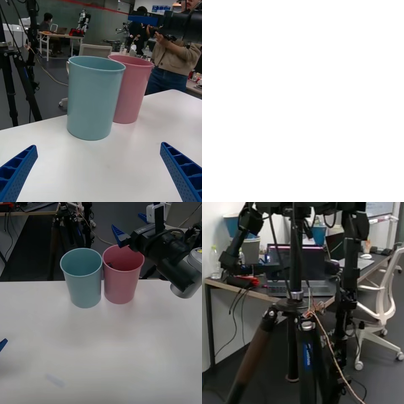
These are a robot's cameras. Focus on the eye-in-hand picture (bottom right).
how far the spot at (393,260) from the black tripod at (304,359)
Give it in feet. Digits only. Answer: 4.6
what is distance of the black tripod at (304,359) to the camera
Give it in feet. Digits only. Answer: 2.3
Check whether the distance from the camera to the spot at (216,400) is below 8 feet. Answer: Yes
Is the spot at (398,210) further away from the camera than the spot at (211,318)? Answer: Yes
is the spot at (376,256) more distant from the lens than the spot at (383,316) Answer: Yes
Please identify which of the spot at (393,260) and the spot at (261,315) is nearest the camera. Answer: spot at (393,260)
